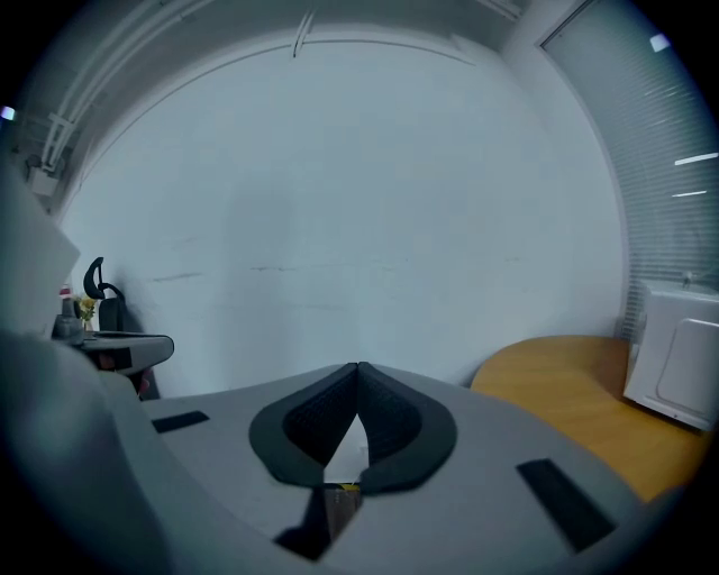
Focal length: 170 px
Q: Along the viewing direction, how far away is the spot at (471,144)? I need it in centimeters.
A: approx. 36.6 cm
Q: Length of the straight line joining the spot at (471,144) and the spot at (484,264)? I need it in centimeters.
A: approx. 36.2 cm
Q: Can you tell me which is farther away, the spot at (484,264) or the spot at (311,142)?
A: the spot at (484,264)
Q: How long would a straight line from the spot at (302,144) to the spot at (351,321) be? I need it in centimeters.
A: approx. 46.4 cm
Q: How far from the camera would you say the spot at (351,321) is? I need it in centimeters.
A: approx. 39.8 cm
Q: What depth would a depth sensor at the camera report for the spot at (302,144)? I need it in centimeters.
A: approx. 34.6 cm
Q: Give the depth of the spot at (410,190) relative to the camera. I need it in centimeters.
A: approx. 37.3 cm
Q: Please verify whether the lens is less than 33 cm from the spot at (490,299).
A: nope
